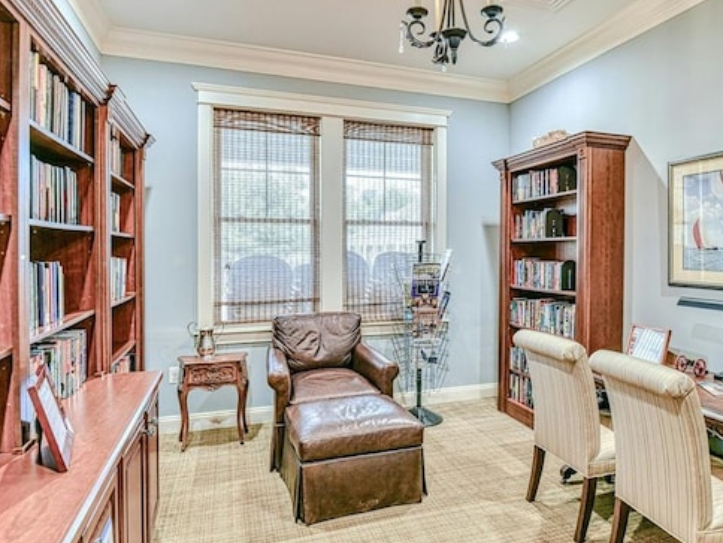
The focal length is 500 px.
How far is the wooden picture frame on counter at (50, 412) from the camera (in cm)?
141.2
